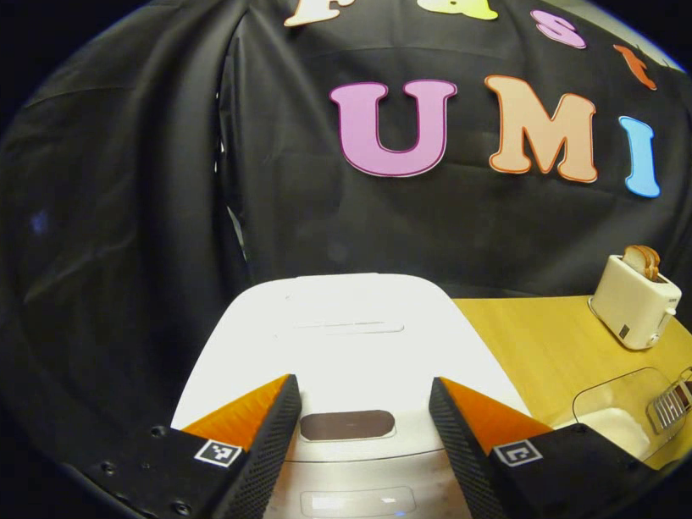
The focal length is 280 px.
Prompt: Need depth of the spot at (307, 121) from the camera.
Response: around 58.3 centimeters

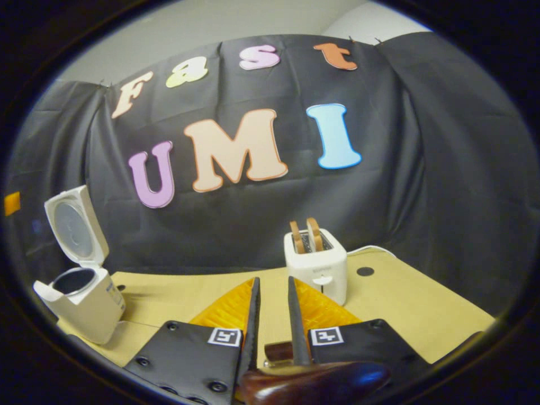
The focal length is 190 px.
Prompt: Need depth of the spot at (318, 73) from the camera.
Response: around 63.8 centimeters

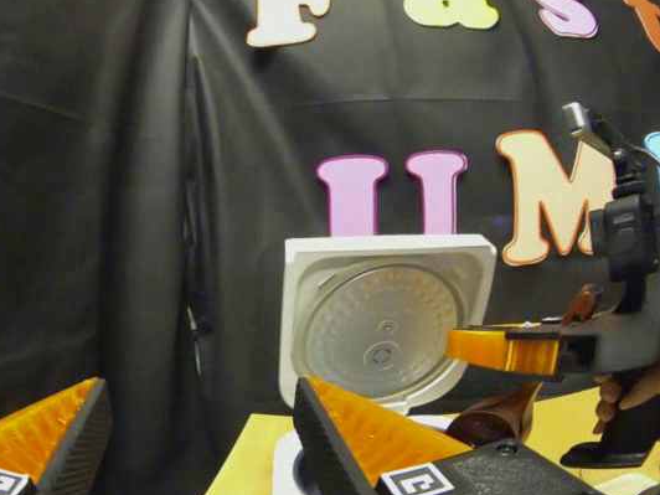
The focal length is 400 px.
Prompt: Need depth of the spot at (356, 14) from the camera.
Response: around 77.8 centimeters

